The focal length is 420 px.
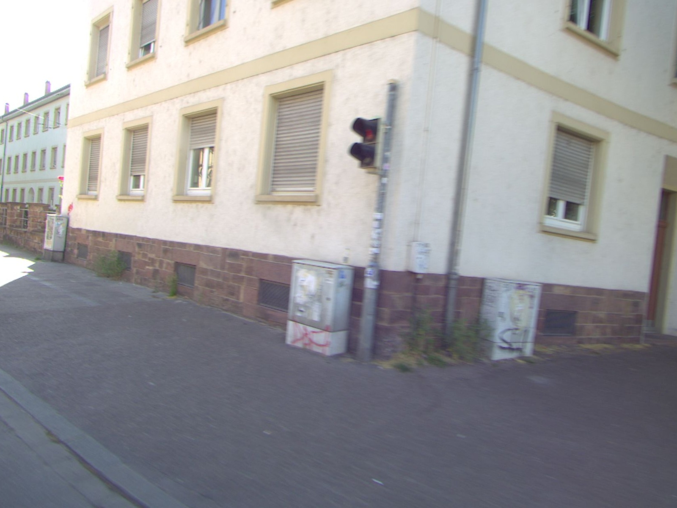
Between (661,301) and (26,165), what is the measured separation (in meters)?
47.4

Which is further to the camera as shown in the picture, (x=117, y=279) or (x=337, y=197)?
(x=117, y=279)

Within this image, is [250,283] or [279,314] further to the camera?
[250,283]

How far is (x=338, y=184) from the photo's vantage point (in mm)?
5668

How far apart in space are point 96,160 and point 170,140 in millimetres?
4421

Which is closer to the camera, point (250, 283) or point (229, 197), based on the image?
point (250, 283)

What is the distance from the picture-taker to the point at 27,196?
38.1 meters

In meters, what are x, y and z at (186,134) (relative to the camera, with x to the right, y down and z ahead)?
(-3.02, -2.29, 8.61)

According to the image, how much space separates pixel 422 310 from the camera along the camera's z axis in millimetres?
5209

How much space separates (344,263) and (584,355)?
13.6 feet

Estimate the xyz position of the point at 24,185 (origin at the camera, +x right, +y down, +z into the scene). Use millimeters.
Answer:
(-27781, -5794, 38971)

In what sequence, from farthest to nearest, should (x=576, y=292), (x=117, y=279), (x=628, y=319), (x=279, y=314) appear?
1. (x=117, y=279)
2. (x=628, y=319)
3. (x=576, y=292)
4. (x=279, y=314)

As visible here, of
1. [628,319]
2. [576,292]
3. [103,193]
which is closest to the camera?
[576,292]

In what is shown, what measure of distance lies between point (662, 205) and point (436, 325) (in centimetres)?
714

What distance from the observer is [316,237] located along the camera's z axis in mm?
5919

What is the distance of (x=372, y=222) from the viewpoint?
5.29 m

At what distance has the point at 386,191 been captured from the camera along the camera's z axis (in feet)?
16.5

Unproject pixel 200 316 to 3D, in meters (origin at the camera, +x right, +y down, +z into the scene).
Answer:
(-2.26, 0.99, 7.01)

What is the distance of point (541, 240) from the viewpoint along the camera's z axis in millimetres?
6317

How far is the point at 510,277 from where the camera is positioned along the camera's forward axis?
19.9 feet

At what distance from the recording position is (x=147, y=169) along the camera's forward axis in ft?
31.0

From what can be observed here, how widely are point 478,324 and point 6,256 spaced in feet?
50.2

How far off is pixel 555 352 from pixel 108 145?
11.1 metres
